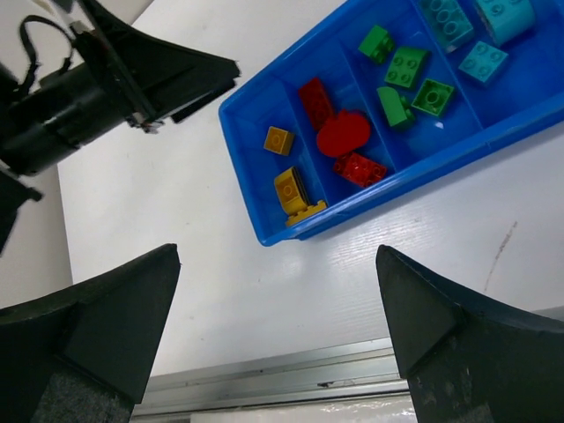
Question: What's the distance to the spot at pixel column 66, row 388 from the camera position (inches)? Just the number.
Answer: 3.0

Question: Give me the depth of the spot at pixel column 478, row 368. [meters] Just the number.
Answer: 0.068

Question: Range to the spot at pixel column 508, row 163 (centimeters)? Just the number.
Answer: 34.3

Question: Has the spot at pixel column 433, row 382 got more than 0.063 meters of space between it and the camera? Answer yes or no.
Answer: Yes

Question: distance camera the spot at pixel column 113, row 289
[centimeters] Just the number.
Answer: 9.6

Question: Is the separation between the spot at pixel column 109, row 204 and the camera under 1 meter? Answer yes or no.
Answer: Yes

